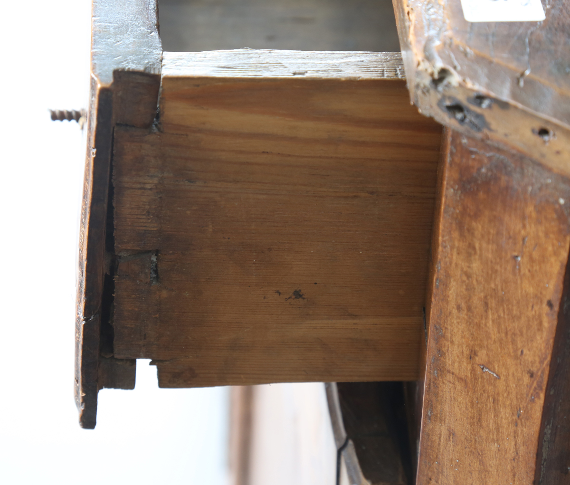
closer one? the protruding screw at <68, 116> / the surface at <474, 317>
the surface at <474, 317>
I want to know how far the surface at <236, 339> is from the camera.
approx. 12 in
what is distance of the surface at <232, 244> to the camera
approx. 11 in
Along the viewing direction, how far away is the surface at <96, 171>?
approx. 10 in
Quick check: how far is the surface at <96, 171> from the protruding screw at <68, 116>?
approx. 4 in
